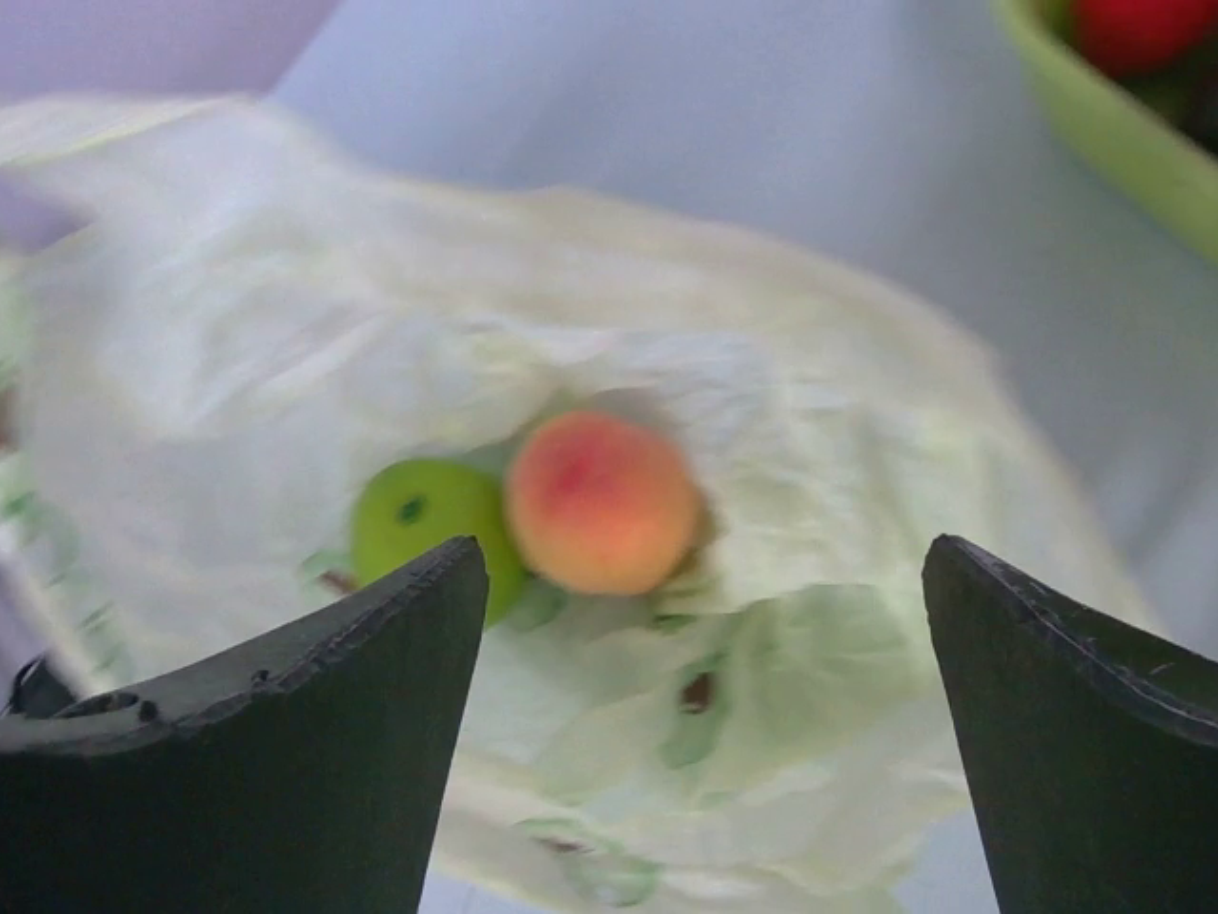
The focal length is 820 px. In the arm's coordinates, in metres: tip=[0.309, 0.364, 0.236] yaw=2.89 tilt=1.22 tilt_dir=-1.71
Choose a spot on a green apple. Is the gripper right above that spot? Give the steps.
Green apple: at (423, 515)
Spot straight below the gripper: (838, 648)
Error right in the image ≈ -0.160 m
Error up in the image ≈ 0.052 m
Image right, in the arm's axes = (cos(yaw), sin(yaw)) = (cos(2.89), sin(2.89)) = (-0.969, 0.249)
Image up, in the arm's axes = (-sin(yaw), cos(yaw)) = (-0.249, -0.969)
Move = error right × image right + error up × image up = -0.160 × (-0.969, 0.249) + 0.052 × (-0.249, -0.969) = (0.142, -0.090) m
New position = tip + move = (0.309, 0.364) + (0.142, -0.090) = (0.451, 0.274) m
Length of the move = √(0.142² + (-0.090)²) = 0.168 m
Lined up (within 0.02 m)? 0.168 ≥ 0.02, so no
